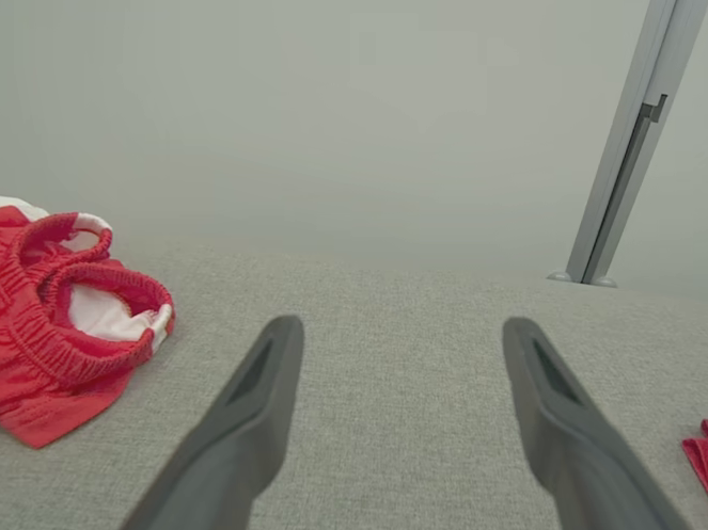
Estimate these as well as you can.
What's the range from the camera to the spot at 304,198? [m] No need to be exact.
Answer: Approximately 0.75 m
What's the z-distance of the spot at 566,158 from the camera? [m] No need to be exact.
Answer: Approximately 0.67 m
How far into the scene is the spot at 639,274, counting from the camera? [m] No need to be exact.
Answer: Approximately 0.74 m
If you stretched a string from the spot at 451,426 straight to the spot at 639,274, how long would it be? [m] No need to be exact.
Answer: Approximately 0.61 m
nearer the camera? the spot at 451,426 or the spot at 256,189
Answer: The spot at 451,426
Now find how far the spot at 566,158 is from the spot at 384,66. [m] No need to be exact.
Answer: Approximately 0.26 m
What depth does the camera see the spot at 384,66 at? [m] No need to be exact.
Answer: Approximately 0.66 m
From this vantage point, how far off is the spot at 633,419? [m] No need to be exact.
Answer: Approximately 0.27 m
